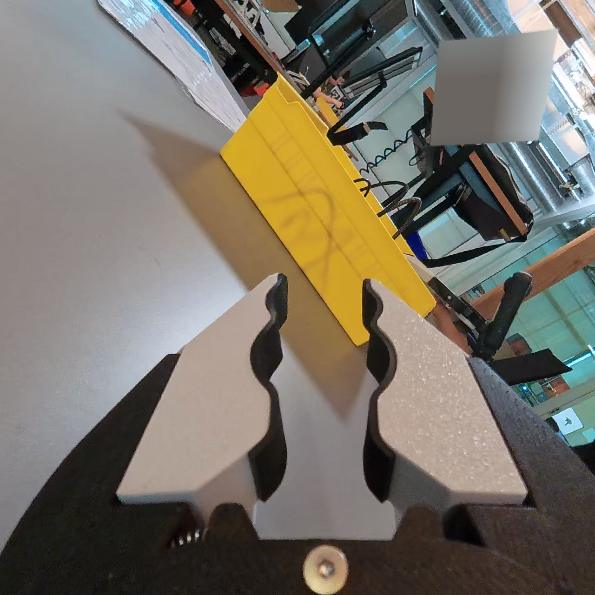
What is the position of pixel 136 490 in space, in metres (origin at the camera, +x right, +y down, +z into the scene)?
(-0.027, 0.033, 0.065)

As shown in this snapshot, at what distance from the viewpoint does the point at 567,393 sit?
3.399 meters

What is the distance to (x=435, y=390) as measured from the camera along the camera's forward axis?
0.262ft

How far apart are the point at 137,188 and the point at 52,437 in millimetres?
174

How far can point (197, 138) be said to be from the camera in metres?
0.404

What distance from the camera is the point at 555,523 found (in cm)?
5.4

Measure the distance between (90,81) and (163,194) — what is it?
3.87 inches

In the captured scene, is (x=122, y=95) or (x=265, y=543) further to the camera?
(x=122, y=95)

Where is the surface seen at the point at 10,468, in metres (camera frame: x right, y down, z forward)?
(-0.080, 0.049, 0.112)

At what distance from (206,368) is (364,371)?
32.6cm

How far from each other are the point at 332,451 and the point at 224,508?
0.679ft

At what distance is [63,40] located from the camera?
29.7 centimetres

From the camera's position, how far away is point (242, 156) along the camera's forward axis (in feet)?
1.359

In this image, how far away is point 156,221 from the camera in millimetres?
249

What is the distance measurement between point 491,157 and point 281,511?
1758mm

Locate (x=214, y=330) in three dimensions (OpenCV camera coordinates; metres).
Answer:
(-0.022, 0.009, 0.105)

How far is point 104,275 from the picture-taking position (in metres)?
0.186

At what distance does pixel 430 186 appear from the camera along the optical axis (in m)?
1.669

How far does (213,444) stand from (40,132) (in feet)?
0.706
